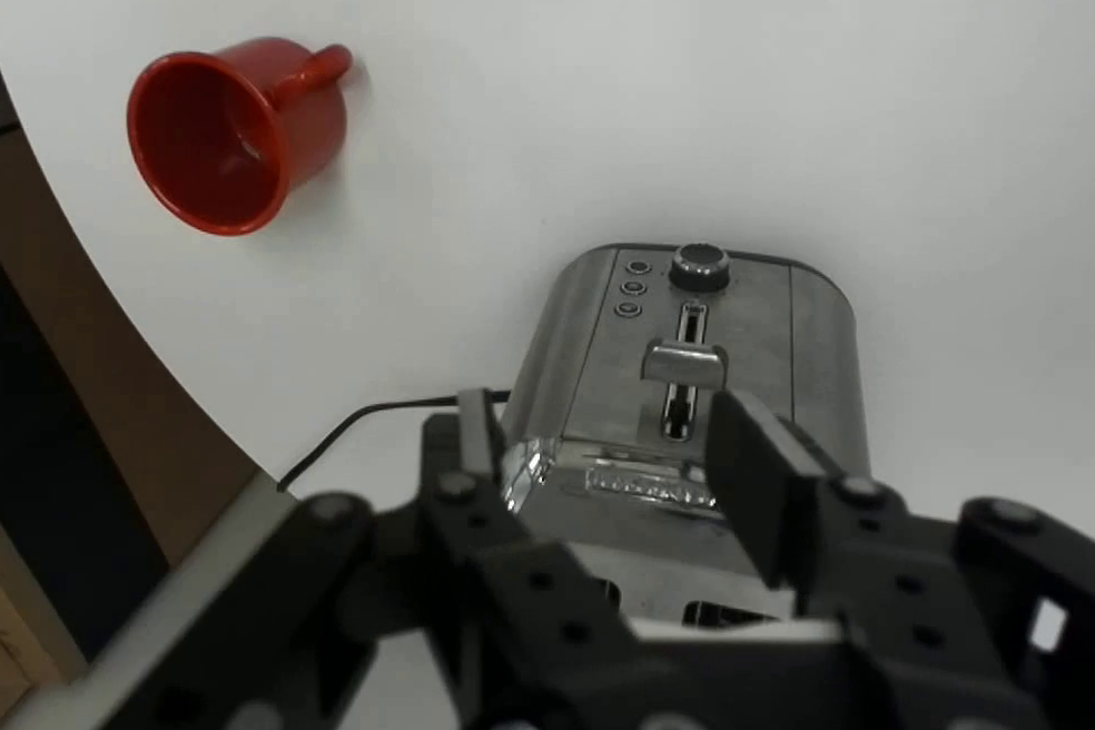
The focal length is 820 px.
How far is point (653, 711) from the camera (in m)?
0.074
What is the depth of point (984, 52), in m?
0.347
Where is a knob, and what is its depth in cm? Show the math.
Pixel: (699, 274)
Edges: (670, 267), (728, 267)
Apparent size = 728 - 670 = 58 px
Real size ≈ 2.6 cm
Depth = focal length · real size / apparent size = 820 · 2.6 / 58 = 36.8 cm
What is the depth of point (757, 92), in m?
0.385
